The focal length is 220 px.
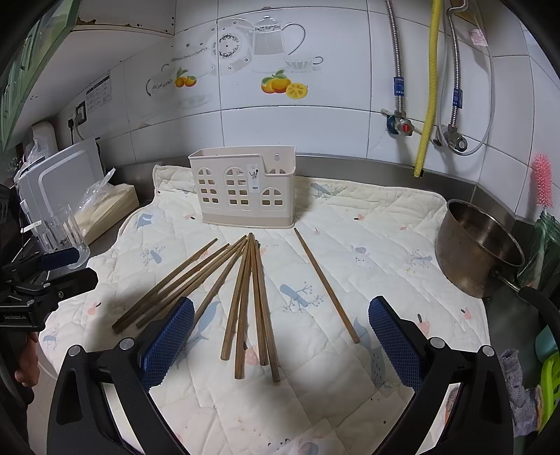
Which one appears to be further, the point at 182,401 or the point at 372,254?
the point at 372,254

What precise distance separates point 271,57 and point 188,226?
0.401 m

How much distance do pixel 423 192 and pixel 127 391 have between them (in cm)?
53.3

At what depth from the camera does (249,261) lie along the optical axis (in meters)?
0.323

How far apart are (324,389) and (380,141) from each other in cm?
45.3

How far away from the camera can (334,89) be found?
353 mm

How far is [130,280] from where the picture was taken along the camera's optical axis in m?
0.290

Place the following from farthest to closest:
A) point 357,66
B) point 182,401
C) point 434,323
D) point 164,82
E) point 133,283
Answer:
point 164,82 > point 357,66 > point 133,283 > point 434,323 > point 182,401

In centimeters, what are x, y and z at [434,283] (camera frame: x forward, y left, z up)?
(26.8, -24.2, -7.1)

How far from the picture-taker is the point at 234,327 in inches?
9.17

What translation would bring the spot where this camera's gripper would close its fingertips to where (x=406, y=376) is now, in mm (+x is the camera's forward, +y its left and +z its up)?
(-68, -49, -18)

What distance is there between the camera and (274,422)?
14.1cm

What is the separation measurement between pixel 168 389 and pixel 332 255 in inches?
11.65

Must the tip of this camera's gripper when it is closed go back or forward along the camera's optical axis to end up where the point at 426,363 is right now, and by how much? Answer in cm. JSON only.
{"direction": "back", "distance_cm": 7.4}

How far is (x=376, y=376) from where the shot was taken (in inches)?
6.76

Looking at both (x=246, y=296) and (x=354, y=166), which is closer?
(x=246, y=296)

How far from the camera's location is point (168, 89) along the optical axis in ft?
1.302

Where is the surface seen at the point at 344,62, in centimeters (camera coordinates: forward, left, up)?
(31.1, -13.0, 35.3)

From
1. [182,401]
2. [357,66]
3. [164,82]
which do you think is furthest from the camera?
[164,82]

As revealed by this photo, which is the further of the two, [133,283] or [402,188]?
[402,188]

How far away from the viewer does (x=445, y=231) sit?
0.907 feet

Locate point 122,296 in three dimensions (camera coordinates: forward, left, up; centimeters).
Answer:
(26.1, 24.4, -9.1)

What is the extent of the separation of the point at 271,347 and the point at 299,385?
0.053 meters

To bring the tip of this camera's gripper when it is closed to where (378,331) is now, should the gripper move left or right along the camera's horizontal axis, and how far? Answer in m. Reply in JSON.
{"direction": "right", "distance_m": 0.049}

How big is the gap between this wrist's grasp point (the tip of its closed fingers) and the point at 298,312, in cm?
13.5

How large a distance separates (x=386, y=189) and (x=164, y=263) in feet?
1.510

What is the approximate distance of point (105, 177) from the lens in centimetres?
41.5
